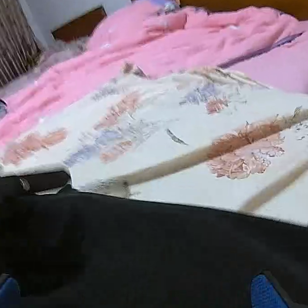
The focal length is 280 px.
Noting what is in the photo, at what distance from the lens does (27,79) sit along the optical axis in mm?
3100

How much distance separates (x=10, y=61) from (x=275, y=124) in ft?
14.953

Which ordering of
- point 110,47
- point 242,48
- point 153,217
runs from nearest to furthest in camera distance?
1. point 153,217
2. point 242,48
3. point 110,47

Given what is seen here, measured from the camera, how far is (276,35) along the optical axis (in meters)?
0.996

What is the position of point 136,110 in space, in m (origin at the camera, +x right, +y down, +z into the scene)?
(-0.034, -0.084, 0.542)

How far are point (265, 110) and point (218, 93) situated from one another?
120 millimetres

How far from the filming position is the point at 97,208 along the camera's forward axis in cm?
20.6

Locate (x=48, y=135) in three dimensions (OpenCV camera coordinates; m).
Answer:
(-0.233, -0.046, 0.593)

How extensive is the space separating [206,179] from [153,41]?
1.143 metres

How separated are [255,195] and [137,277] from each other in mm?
146

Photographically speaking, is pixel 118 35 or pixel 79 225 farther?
pixel 118 35

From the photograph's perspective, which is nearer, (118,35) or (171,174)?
(171,174)

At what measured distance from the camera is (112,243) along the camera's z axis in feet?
0.596

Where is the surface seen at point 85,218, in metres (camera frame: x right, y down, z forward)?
(-0.052, 0.047, 0.202)

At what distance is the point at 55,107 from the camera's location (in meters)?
0.942

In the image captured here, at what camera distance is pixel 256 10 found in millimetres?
1221

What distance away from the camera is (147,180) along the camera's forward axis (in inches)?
13.10

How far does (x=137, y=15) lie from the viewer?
5.327 feet

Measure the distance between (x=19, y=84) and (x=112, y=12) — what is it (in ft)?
4.649

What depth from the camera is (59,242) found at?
0.191m

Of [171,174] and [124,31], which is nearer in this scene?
[171,174]

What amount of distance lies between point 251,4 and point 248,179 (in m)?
1.539

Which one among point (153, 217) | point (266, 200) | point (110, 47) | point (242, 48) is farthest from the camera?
point (110, 47)
